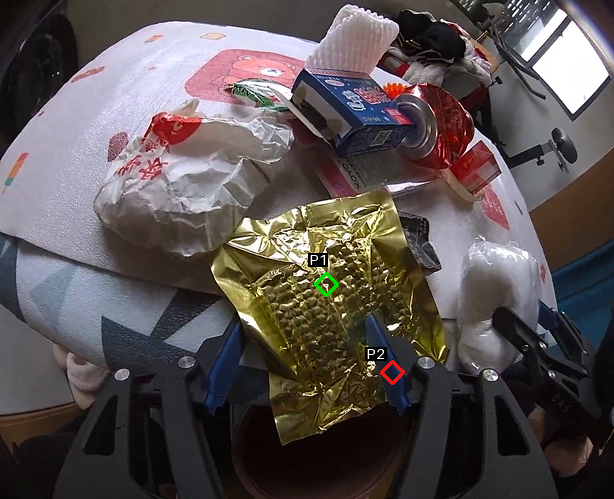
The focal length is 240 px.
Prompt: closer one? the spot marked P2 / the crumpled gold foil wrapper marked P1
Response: The spot marked P2.

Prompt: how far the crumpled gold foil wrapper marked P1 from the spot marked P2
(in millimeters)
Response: 58mm.

